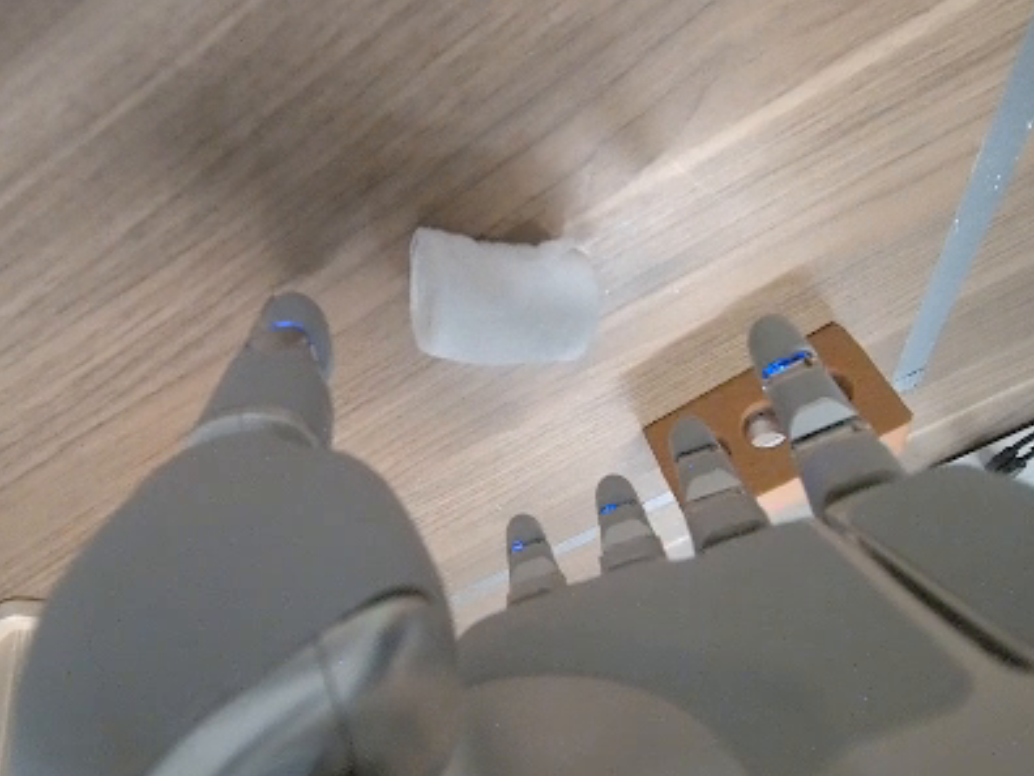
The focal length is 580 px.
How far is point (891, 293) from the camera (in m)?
0.265
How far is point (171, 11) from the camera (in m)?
0.112
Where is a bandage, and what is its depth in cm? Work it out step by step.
Pixel: (505, 299)
Opposite edges: (411, 292), (601, 310)
Size in pixels = √((601 − 411)² + (310 − 292)²) = 191 px
Real size ≈ 5.7 cm
Depth = focal length × real size ÷ size in pixels = 580 × 5.7 ÷ 191 = 17.3 cm
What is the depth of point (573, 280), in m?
0.167
